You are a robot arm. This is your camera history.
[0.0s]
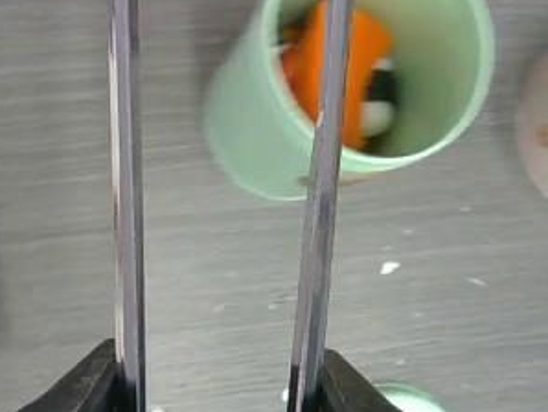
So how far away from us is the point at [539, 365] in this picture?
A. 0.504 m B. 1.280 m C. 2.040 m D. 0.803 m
A
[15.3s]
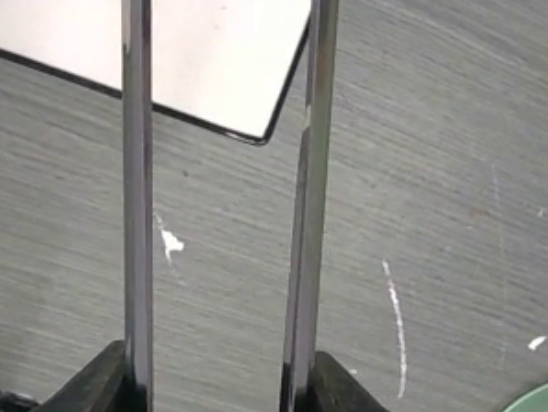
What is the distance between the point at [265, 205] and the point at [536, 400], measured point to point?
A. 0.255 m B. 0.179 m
B
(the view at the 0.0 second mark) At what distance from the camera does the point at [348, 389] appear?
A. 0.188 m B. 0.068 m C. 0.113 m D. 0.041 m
C
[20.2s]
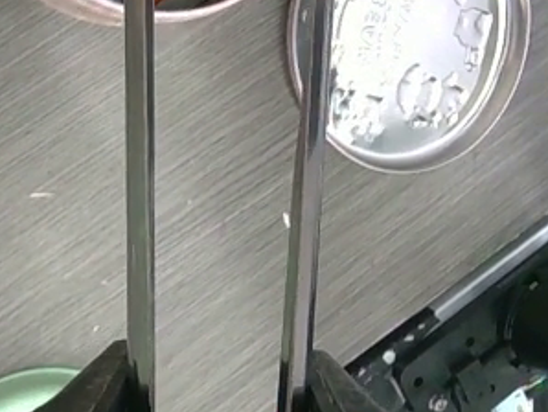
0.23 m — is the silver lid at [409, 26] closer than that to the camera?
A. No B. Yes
A
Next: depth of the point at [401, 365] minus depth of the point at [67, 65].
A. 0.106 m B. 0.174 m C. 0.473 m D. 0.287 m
A
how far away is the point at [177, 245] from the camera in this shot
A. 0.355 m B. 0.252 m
A
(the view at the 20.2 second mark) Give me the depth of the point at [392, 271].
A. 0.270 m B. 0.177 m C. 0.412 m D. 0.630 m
C
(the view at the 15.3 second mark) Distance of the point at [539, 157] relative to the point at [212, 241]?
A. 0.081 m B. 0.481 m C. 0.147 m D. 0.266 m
C
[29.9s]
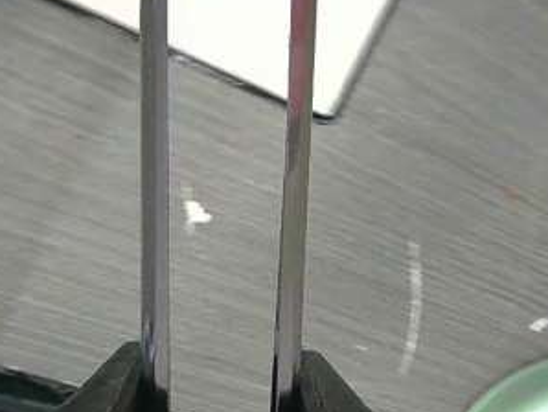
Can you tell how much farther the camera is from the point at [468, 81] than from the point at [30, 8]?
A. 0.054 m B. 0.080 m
A
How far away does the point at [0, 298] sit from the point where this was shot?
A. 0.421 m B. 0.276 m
B
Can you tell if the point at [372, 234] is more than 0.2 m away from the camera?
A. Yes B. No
A
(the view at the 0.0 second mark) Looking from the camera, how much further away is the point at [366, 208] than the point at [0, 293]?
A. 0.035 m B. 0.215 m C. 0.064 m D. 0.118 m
C
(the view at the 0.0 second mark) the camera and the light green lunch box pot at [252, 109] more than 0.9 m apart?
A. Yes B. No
B
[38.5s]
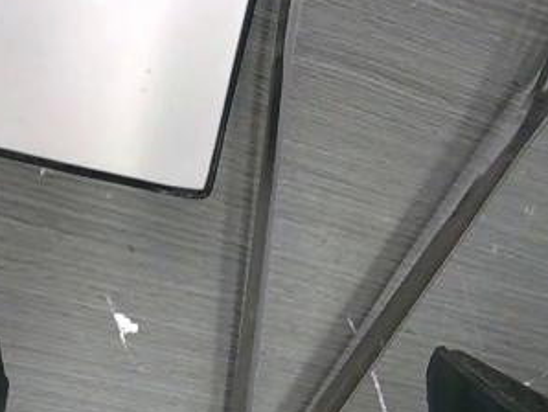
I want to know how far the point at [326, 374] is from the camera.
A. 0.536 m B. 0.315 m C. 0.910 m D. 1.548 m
B
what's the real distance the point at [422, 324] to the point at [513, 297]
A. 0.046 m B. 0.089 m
A
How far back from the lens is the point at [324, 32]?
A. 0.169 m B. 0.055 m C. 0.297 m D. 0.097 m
C
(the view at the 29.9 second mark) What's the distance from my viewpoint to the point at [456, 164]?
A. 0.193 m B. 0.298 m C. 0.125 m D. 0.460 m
B
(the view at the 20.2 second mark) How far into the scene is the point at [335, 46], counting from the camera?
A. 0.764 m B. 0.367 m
B
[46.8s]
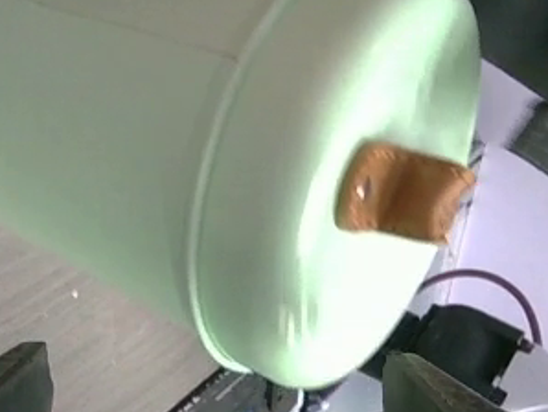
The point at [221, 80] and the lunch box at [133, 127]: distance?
0.022 m
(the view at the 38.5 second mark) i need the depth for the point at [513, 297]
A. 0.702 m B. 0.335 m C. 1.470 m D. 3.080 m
B
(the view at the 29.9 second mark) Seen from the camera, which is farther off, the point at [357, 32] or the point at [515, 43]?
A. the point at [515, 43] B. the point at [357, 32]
A
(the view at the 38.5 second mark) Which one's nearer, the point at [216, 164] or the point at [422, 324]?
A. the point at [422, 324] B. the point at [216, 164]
B
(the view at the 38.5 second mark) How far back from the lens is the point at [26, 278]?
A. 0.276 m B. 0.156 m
A
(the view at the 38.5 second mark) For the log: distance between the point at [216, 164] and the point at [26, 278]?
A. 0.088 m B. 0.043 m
A
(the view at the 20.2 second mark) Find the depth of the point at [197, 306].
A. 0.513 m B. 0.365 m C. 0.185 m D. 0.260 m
B
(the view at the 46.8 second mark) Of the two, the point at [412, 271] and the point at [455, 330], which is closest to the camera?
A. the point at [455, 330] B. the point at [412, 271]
B
